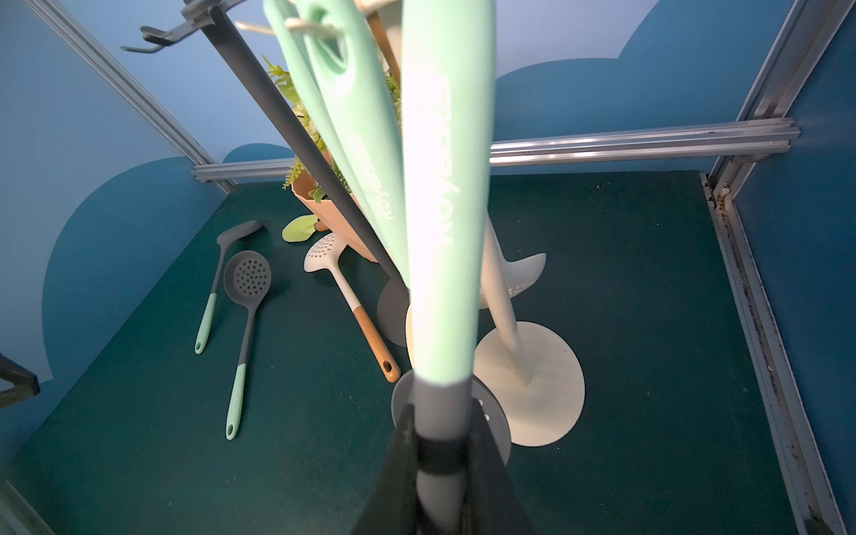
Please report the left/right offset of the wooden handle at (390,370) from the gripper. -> Left: 58 mm
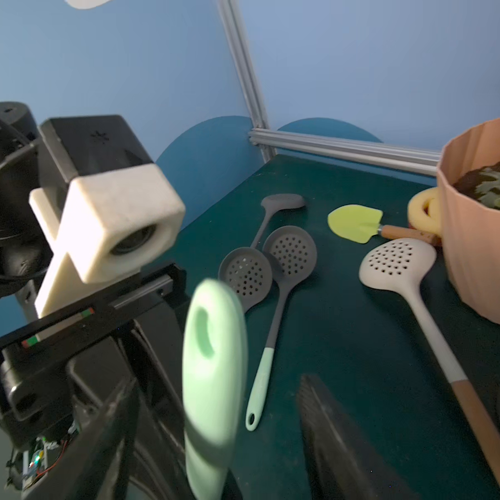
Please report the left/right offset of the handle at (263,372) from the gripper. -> Right: 77 mm
